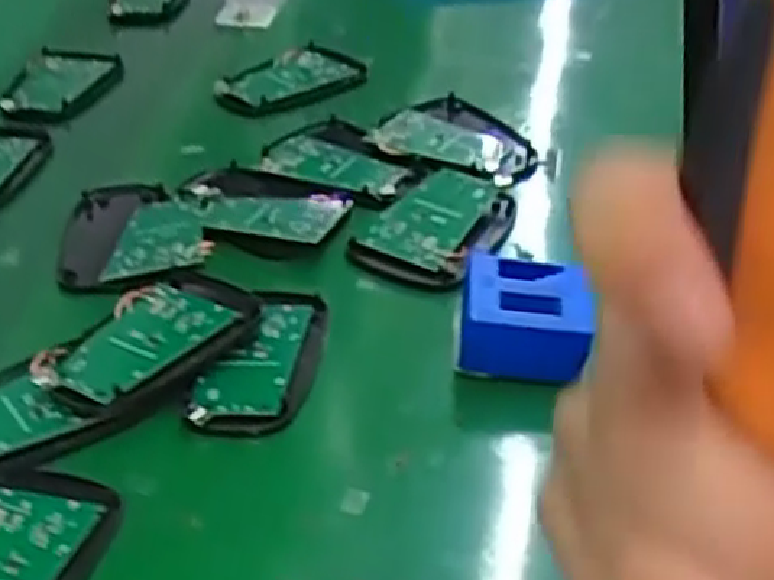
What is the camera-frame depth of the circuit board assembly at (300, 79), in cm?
66.8
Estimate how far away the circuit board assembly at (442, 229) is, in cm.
53.2
